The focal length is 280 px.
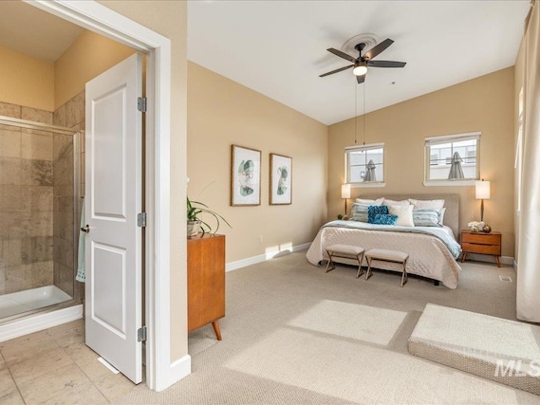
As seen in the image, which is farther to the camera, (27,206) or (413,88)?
(413,88)

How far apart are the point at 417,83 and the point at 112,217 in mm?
5364

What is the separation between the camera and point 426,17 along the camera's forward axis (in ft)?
10.7

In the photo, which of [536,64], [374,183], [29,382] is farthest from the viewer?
[374,183]

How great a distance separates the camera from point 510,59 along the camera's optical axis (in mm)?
4457

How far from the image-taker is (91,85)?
2156 millimetres

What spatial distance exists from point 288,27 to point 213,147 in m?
1.83

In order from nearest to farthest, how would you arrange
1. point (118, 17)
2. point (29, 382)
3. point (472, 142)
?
point (118, 17)
point (29, 382)
point (472, 142)

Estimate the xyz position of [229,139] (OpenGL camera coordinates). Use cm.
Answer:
(-63, 97, -442)

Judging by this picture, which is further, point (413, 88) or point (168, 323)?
point (413, 88)

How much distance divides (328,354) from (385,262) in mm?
2359

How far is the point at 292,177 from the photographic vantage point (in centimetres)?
580

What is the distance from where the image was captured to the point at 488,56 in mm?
4312

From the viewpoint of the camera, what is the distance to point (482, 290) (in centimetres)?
341

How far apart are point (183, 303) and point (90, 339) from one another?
37.5 inches

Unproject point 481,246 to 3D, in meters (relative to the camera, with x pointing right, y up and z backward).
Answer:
(3.49, -0.72, -4.59)

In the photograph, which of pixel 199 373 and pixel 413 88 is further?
pixel 413 88

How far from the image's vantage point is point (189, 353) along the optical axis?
2.11m

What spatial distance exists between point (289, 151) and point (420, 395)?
463cm

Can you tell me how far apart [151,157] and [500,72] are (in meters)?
5.97

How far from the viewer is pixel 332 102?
5.63m

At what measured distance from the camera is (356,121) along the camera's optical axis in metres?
6.50

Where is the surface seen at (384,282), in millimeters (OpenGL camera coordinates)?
(1572, -1090, -3840)
